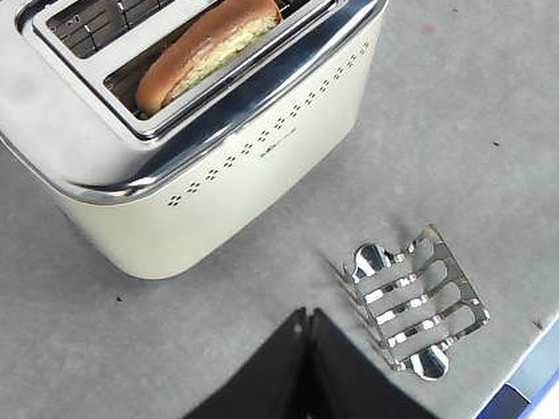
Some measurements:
The offset in depth of pixel (400, 19) relative to pixel (318, 11) is 220 millimeters.
Of pixel (176, 244) and pixel (384, 172), the more distant from the viewpoint is pixel (384, 172).
The distance from the camera to pixel (204, 230) is 422 millimeters.
The scene depth at pixel (271, 351) is 108 millimeters.
From pixel (271, 351) to pixel (176, 244) it is 309 millimeters.
Taking depth into account, pixel (384, 172) and pixel (318, 11) are 195 millimeters apart.
The range from the camera to pixel (134, 339) is 466 millimeters.
